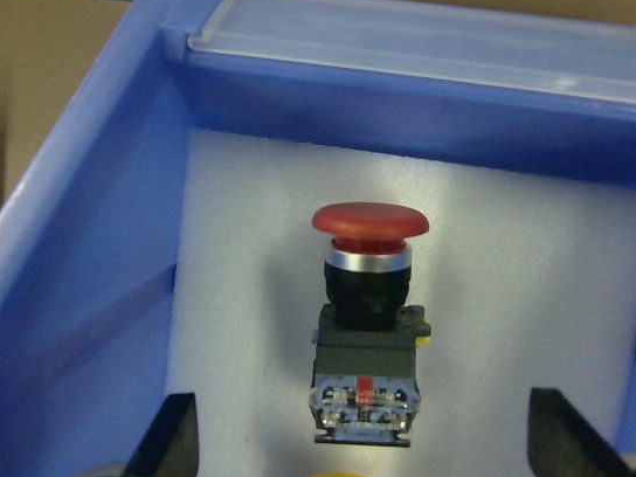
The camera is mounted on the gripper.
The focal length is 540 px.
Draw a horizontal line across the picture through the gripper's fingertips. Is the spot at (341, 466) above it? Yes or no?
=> no
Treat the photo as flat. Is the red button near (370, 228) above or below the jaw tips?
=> above
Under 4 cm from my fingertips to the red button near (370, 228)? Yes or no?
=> no
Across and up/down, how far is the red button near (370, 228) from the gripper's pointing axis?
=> 0.4 cm right, 5.1 cm up
